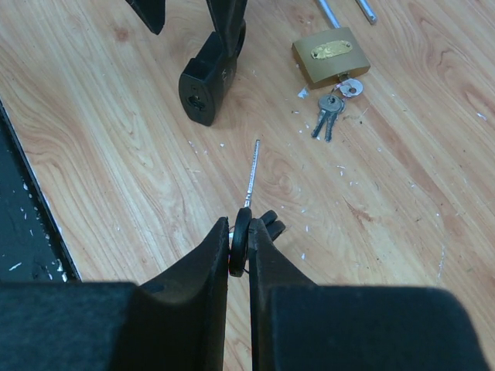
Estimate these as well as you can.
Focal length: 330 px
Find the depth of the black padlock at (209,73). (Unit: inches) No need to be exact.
9
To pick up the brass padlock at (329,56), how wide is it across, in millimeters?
57
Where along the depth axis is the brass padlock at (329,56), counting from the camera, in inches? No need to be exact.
11
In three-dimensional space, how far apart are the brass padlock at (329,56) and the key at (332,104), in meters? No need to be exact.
0.04
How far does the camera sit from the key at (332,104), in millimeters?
284
